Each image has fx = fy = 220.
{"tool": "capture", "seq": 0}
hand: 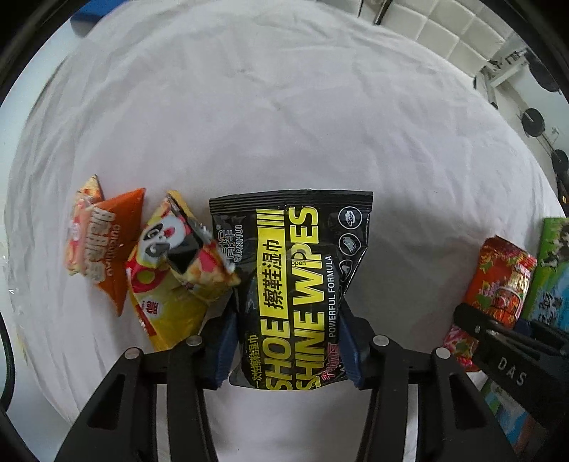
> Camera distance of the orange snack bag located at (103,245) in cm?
10.2 cm.
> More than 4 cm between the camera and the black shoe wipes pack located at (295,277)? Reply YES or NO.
YES.
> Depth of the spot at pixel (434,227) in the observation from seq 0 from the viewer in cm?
12.2 cm.
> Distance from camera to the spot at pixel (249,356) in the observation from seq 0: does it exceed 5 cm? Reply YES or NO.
YES.
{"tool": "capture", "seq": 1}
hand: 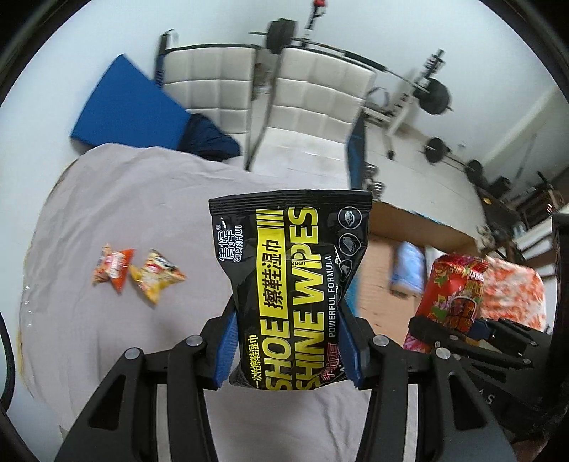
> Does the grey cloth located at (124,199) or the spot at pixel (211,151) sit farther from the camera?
The spot at pixel (211,151).
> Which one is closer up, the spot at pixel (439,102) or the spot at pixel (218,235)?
The spot at pixel (218,235).
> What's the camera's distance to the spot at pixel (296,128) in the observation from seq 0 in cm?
12.0 cm.
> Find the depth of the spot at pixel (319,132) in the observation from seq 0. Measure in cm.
12.0 cm.
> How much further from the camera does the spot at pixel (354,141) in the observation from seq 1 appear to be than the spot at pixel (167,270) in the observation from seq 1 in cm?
106.3 cm.
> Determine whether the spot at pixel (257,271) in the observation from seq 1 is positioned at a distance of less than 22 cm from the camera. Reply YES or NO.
YES.
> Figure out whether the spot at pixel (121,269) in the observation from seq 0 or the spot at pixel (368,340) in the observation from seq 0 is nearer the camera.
The spot at pixel (368,340) in the observation from seq 0.
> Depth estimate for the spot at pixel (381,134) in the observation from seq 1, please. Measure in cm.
179.0 cm.
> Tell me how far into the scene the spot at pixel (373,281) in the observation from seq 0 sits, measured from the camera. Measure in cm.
12.3 cm.
